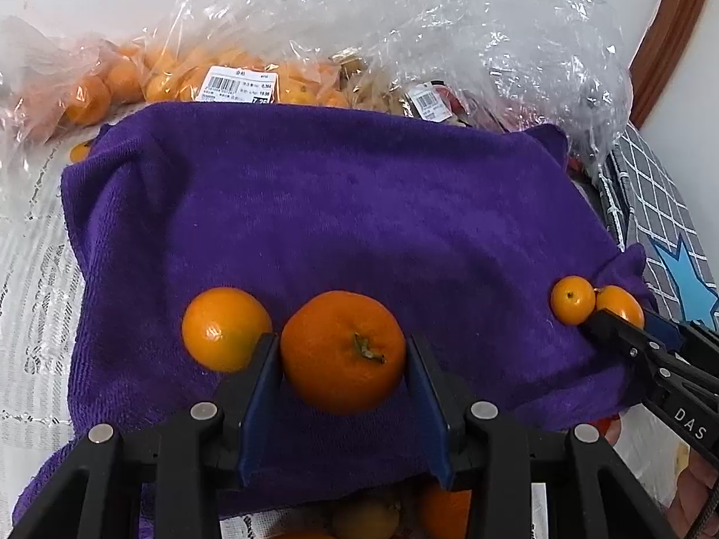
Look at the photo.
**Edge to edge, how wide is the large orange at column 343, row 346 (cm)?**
3.8 centimetres

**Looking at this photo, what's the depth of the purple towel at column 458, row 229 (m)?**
0.226 metres

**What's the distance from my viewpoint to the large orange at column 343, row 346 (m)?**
0.100 metres

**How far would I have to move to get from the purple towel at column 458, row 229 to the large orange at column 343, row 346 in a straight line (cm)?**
15.3 centimetres

